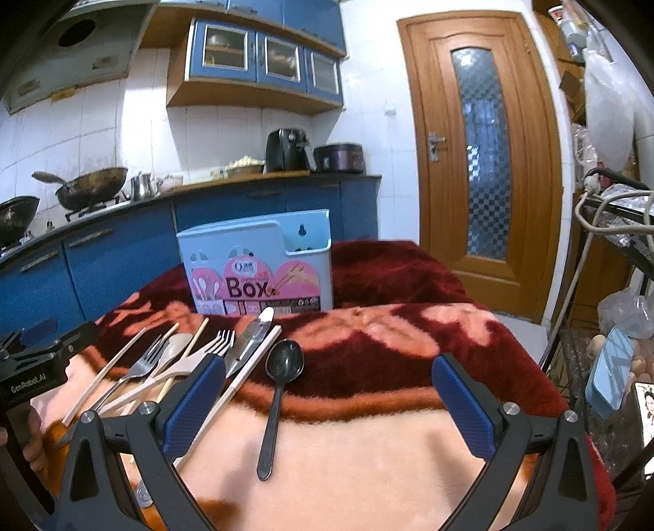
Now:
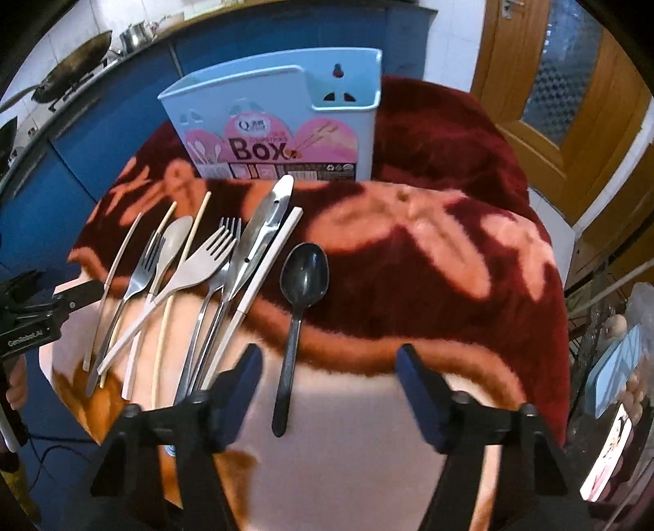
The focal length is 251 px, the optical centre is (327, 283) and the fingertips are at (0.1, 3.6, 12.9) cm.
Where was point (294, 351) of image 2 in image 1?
[277, 412]
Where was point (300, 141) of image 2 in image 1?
[278, 280]
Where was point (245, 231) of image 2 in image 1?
[237, 340]
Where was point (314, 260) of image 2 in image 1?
[292, 348]
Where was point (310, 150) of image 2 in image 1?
[285, 287]
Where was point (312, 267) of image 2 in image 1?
[292, 352]
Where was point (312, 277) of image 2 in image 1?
[292, 359]
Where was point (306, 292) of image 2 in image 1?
[288, 370]
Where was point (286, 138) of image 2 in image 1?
[268, 278]
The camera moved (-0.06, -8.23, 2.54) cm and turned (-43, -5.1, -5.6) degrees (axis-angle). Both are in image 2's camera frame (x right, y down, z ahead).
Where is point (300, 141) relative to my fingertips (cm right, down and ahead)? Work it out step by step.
Match in image 1: (278, 280)
Lens distortion: too large to triangulate
Depth ≈ 17.5 cm
Right of the camera ≈ -2.1 cm
Down from the camera ≈ -11.2 cm
Offset = (right, down, depth) − fingertips = (-2.1, -11.2, 17.5) − (0.1, 3.6, 12.9) = (-2.2, -14.8, 4.6) cm
Between the fingers? no
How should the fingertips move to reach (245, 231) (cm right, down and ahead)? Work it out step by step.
Match in image 1: (237, 340)
Lens distortion: too large to triangulate
Depth ≈ 17.7 cm
Right of the camera ≈ -6.1 cm
Down from the camera ≈ -3.9 cm
Offset = (right, down, depth) − fingertips = (-6.1, -3.9, 17.7) − (0.1, 3.6, 12.9) = (-6.2, -7.5, 4.8) cm
Between the fingers? no
